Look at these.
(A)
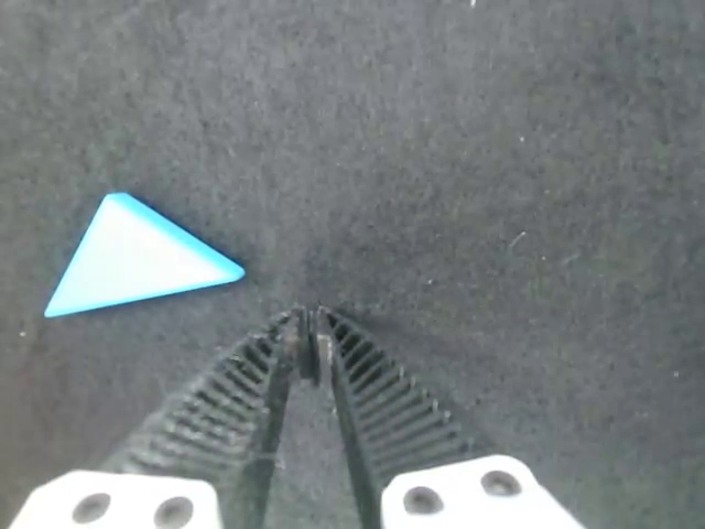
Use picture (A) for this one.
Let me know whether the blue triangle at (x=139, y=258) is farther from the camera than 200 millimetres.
no
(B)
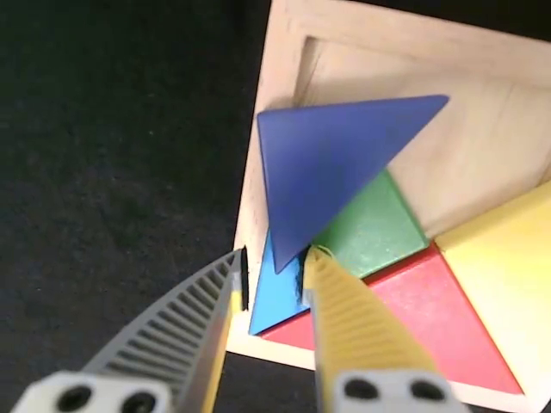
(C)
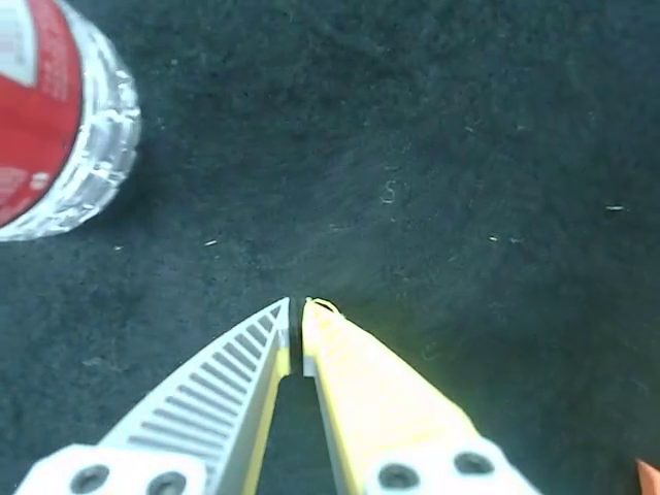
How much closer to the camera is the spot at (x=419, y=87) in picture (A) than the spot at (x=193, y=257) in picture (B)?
24 millimetres
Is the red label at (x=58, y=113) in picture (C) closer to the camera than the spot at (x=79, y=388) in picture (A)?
yes
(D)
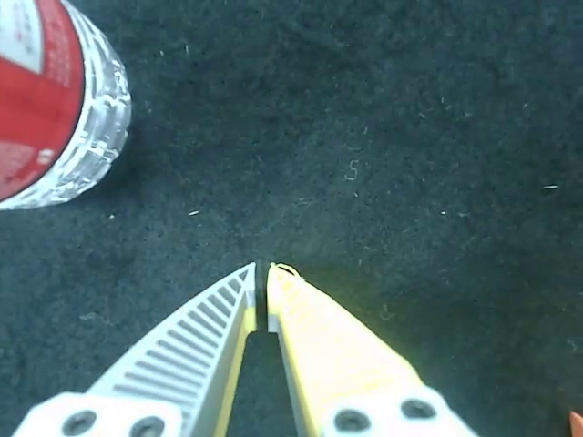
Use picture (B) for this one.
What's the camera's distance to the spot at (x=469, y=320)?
around 129 millimetres
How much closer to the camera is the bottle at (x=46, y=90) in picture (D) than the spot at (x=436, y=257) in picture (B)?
35 millimetres
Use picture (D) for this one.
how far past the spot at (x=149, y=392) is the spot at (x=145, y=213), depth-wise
around 54 millimetres
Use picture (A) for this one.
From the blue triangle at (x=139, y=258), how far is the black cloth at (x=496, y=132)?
around 85 millimetres
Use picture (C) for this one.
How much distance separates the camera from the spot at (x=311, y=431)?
around 135 millimetres
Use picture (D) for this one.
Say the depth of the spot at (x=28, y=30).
around 78 millimetres
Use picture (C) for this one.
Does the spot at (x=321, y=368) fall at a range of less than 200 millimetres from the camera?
yes
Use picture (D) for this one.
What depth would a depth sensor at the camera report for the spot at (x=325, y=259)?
around 133 millimetres
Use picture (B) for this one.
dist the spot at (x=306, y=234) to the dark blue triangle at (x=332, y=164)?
around 22 millimetres
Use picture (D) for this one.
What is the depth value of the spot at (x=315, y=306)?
around 107 millimetres
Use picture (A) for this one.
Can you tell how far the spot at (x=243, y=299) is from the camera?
around 123 millimetres
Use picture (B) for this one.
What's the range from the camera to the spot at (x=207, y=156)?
around 120 millimetres
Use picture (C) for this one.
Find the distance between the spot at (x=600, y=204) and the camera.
around 132 millimetres
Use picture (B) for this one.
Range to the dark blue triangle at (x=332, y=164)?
around 108 millimetres
